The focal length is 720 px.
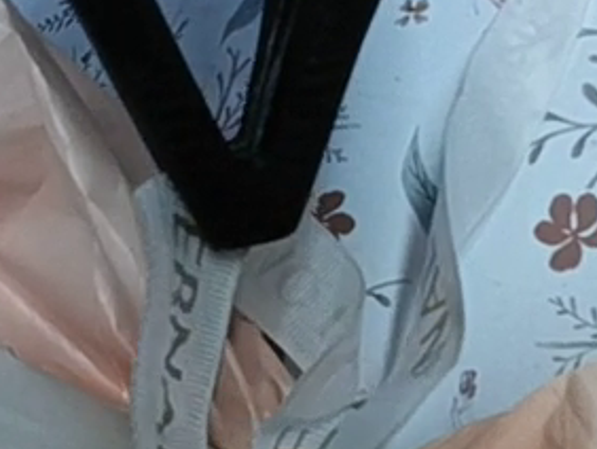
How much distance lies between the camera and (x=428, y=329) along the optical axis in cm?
16.1

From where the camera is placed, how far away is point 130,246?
0.392ft

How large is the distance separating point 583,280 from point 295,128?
0.084 meters

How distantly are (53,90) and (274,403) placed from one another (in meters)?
0.067

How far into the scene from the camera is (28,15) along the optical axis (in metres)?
0.269

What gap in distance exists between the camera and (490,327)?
15.9 centimetres

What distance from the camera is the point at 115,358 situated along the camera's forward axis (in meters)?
0.134

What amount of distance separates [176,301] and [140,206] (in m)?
0.017

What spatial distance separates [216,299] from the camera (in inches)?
4.72

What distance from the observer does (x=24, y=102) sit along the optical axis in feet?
0.378

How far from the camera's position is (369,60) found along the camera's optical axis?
20.0 centimetres

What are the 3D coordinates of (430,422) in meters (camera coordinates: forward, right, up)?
(0.155, 0.030, -0.044)

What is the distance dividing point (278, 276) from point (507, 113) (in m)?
0.078

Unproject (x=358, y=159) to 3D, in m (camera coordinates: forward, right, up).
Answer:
(0.188, 0.016, 0.017)

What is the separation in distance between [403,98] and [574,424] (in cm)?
11.3

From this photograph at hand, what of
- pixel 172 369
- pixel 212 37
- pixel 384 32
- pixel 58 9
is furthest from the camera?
pixel 58 9

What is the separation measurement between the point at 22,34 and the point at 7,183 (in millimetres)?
30

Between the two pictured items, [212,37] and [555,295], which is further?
[212,37]

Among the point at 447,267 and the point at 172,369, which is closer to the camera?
the point at 172,369

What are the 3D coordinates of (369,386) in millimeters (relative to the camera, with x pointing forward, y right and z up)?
(160, 16, -37)

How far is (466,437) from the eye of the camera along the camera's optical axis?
0.369 ft

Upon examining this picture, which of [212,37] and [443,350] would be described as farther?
[212,37]

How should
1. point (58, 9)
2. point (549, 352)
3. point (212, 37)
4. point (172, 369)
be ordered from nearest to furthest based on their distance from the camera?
point (172, 369) → point (549, 352) → point (212, 37) → point (58, 9)
